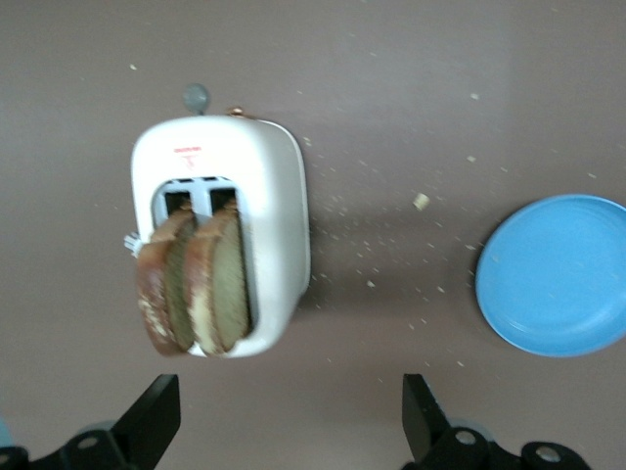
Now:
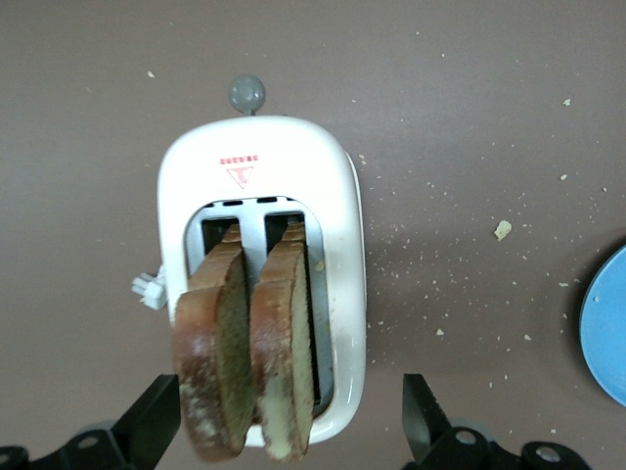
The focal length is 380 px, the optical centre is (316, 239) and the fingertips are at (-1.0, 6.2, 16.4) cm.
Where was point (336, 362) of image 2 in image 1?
[261, 297]
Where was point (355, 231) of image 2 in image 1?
[275, 203]
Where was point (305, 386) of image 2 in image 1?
[236, 311]
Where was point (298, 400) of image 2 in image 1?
[221, 316]
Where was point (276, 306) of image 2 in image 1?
[200, 252]
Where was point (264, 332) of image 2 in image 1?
[192, 268]
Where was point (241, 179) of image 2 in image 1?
[190, 164]
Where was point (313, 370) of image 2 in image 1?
[247, 303]
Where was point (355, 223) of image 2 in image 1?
[276, 197]
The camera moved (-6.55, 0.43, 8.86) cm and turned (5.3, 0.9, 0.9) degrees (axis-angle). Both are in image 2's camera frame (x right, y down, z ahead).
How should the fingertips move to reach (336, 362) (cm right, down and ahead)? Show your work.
Same point in image 1: (261, 297)
Lens distortion: small
Corrected for the turn = (261, 297) rotated by (-5.3, -0.9, -0.9) degrees = (255, 335)
Shift in x = 255 − 336 = -81 px
Pixels from centre = 255 − 316 = -61 px
Depth = (focal length × move right − pixels from centre × move ahead) / shift = (380 × (-6.55) − (-61) × 8.86) / (-81) = (-2489 − (-540.46)) / (-81) = -1948.54 / (-81) = 24.1 cm
Right of the camera = (x − centre x) × depth / focal length = (336 − 316) × 24.1 / 380 = 1.3 cm
Down from the camera = (y − centre y) × depth / focal length = (362 − 239) × 24.1 / 380 = 7.8 cm
From the fingertips = (right, down, depth) − fingertips = (1.3, 7.8, 24.1) − (-1.0, 6.2, 16.4) = (2.3, 1.6, 7.7) cm
Between the fingers? no
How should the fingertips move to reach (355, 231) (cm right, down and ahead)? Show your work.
Same point in image 1: (275, 203)
Lens distortion: small
Corrected for the turn = (275, 203) rotated by (-5.3, -0.9, -0.9) degrees = (269, 239)
Shift in x = 269 − 355 = -86 px
Pixels from centre = 269 − 316 = -47 px
Depth = (focal length × move right − pixels from centre × move ahead) / shift = (380 × (-6.55) − (-47) × 8.86) / (-86) = (-2489 − (-416.42)) / (-86) = -2072.58 / (-86) = 24.1 cm
Right of the camera = (x − centre x) × depth / focal length = (355 − 316) × 24.1 / 380 = 2.5 cm
Down from the camera = (y − centre y) × depth / focal length = (231 − 239) × 24.1 / 380 = -0.5 cm
From the fingertips = (right, down, depth) − fingertips = (2.5, -0.5, 24.1) − (-1.0, 6.2, 16.4) = (3.5, -6.7, 7.7) cm
Between the fingers? no
